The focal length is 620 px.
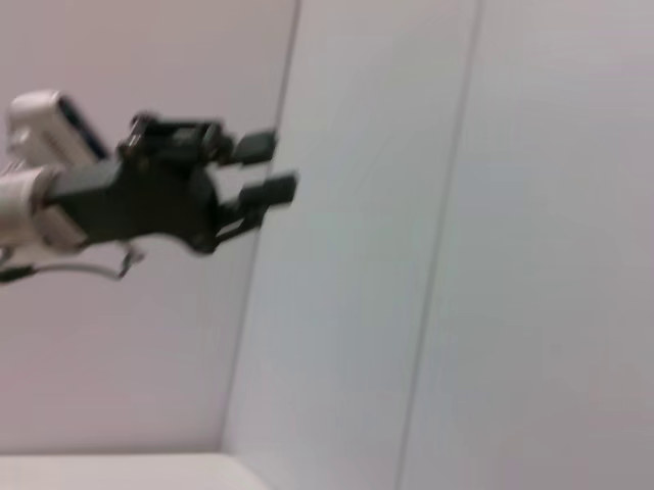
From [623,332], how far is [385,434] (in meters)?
0.268

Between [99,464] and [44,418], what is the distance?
9.2 centimetres

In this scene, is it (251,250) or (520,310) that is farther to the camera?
(251,250)

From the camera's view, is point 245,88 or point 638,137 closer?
point 638,137

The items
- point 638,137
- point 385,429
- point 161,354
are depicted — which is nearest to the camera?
point 638,137

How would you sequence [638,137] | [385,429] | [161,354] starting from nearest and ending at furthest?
[638,137], [385,429], [161,354]

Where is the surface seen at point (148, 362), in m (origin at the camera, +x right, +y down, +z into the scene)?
(-0.253, 0.159, 0.850)

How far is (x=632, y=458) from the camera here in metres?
0.425

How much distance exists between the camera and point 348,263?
2.324ft

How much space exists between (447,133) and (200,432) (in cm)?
57.6

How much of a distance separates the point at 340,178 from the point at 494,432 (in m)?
0.352

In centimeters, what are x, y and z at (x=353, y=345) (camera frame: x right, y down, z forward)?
(2.1, 10.9, 68.1)

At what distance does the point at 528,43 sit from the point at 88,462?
2.250 ft

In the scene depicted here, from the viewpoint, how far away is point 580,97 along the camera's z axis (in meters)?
0.488

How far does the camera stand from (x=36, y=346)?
775mm

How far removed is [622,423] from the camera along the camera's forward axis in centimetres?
43.2

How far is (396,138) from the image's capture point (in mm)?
663

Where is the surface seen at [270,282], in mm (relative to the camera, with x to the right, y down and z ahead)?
(-88, 50, 857)

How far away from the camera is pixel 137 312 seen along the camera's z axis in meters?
0.833

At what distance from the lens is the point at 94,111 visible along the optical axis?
2.591ft

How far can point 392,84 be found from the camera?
0.681 meters

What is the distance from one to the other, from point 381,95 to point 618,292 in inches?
13.98

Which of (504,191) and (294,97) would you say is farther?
(294,97)
